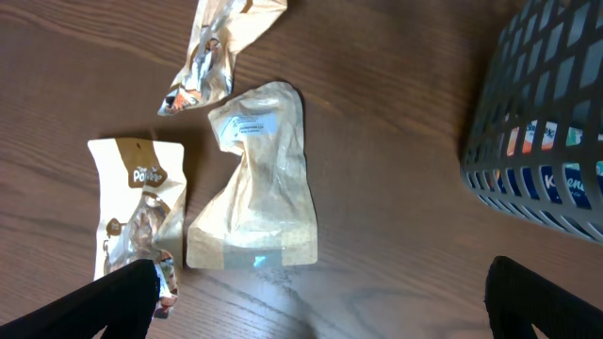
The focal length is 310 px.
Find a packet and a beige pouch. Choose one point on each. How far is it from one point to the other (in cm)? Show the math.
Packet: pixel (252, 231), depth: about 35.8 cm
Beige pouch: pixel (138, 164), depth: about 38.4 cm
Offset in the image plane: about 16.7 cm
Depth offset = 38.4 - 35.8 = 2.6 cm
Total distance = sqrt(offset in the image plane^2 + depth offset^2) = sqrt(16.7^2 + 2.6^2) = 16.9 cm
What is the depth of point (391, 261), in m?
0.375
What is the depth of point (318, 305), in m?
0.378
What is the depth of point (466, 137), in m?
0.377
